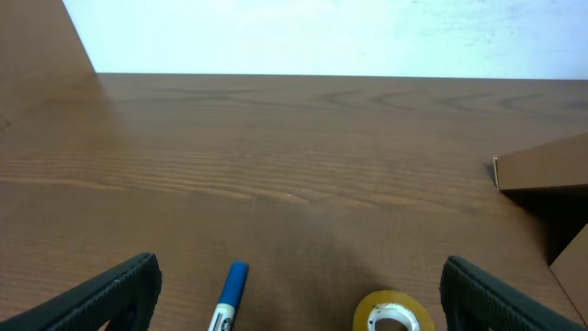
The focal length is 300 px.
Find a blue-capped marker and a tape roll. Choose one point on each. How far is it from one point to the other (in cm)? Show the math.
Blue-capped marker: at (227, 306), depth ≈ 22.5 cm
Tape roll: at (390, 304), depth ≈ 21.8 cm
Difference across the image ≈ 12.2 cm
Depth difference = 22.5 - 21.8 = 0.7 cm
Total distance = √(difference across the image² + depth difference²) = √(12.2² + 0.7²) = 12.2 cm
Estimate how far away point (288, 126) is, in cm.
44.9
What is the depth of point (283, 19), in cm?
52.8
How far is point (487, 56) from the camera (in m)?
0.52
